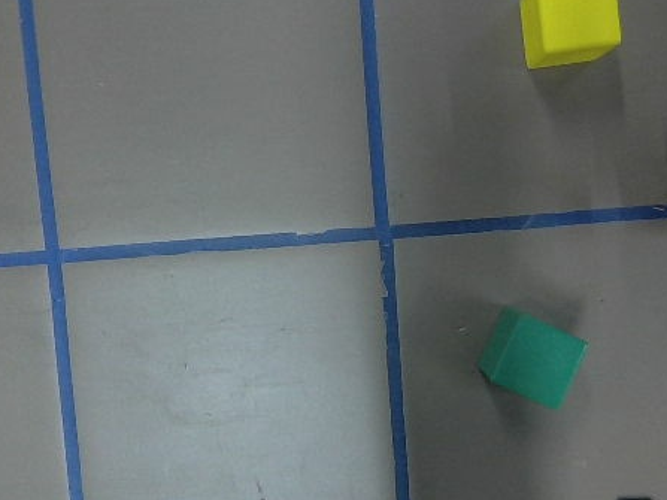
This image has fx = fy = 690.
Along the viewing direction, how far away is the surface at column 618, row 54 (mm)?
approximately 486 millimetres

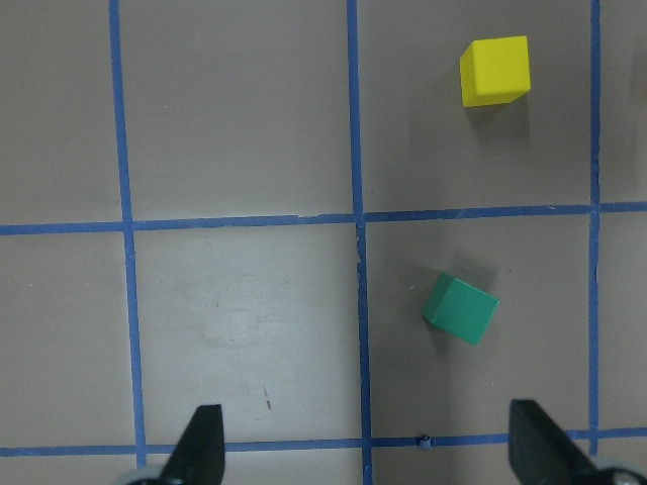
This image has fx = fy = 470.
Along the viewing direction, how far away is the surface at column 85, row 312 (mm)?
approximately 487 millimetres

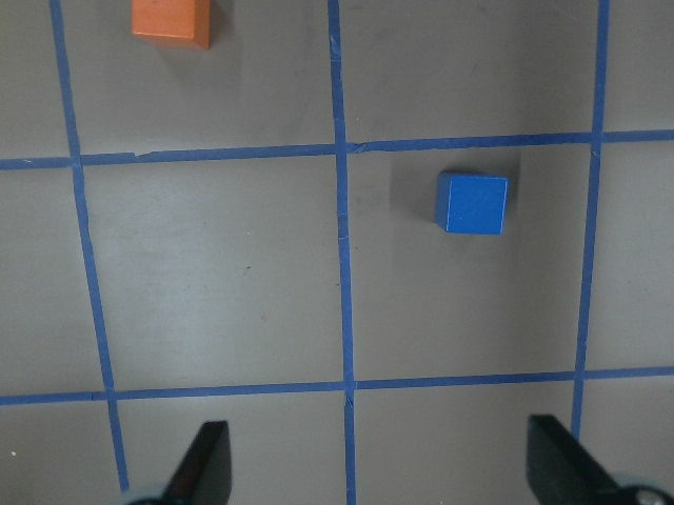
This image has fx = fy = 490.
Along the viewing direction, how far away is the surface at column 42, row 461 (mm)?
approximately 517 millimetres

